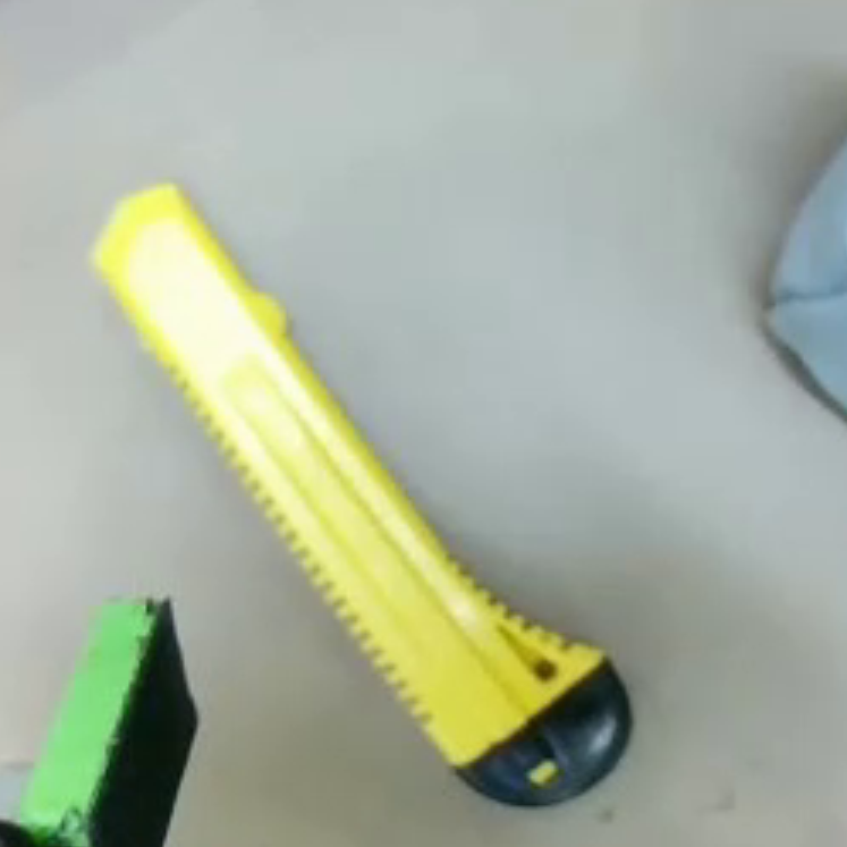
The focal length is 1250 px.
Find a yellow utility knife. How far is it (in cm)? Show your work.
Location: (518, 705)
Edges: (99, 243), (593, 782)
Apparent span = √((593 - 99)² + (782 - 243)²) = 731 px
Real span ≈ 14.6 cm
Depth = focal length · real span / apparent span = 1250 · 14.6 / 731 = 25.0 cm
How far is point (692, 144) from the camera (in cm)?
25.9
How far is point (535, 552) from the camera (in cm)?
24.8
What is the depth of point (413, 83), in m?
0.254
